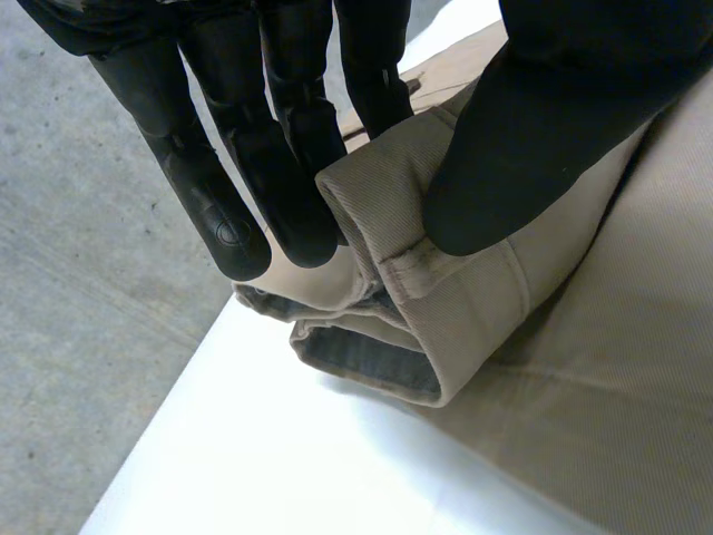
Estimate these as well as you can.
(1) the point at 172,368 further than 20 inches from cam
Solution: yes
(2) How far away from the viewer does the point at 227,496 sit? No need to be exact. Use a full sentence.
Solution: From the lens, the point at 227,496 is about 35 centimeters away.
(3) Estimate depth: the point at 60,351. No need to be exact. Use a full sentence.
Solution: The point at 60,351 has a depth from the camera of 55 centimeters.
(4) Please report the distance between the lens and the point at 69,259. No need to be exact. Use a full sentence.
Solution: From where the picture was taken, the point at 69,259 is about 57 centimeters away.
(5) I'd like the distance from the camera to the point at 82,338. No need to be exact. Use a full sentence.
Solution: From the viewpoint of this photo, the point at 82,338 is 57 centimeters away.
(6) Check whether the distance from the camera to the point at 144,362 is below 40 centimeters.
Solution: no
